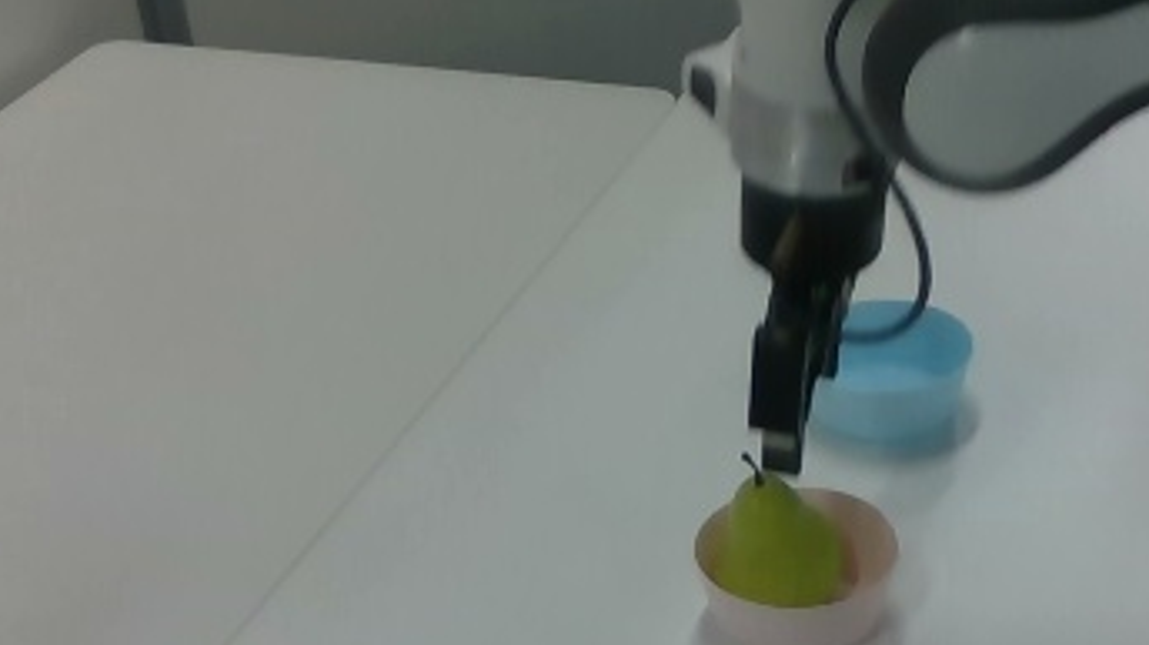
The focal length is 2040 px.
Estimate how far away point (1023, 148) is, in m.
0.849
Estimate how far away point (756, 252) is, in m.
1.032
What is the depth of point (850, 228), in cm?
101.1
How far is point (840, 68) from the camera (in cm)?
94.5
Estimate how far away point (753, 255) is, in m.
1.036
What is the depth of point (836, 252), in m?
1.017
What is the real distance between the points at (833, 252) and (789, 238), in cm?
2.3
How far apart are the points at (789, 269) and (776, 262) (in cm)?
0.8
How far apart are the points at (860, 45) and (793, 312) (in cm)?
15.0
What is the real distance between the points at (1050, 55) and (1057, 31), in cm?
0.9
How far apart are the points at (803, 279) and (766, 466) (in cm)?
11.1
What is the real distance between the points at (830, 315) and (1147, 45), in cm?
27.0
